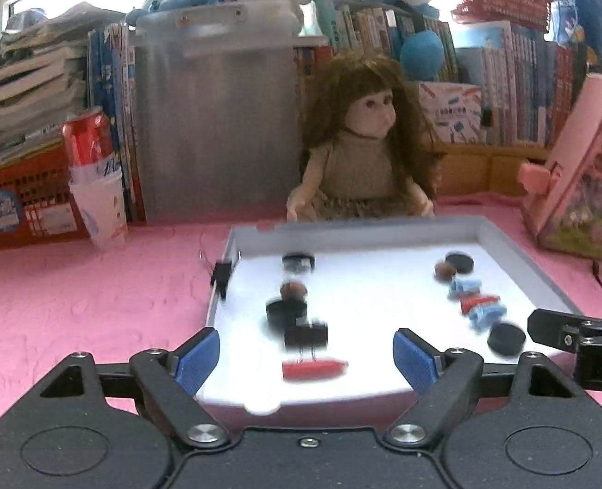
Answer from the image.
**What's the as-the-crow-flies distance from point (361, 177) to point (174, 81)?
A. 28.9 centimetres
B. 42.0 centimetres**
A

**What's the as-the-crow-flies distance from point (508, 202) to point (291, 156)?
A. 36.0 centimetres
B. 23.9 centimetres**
A

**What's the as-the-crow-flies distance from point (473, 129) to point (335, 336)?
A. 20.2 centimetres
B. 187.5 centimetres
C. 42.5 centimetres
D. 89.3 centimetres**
C

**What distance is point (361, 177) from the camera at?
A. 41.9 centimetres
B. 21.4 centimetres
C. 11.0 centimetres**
A

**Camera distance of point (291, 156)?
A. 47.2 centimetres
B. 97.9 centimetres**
A

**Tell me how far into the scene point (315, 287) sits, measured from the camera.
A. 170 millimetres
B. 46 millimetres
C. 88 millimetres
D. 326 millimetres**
D

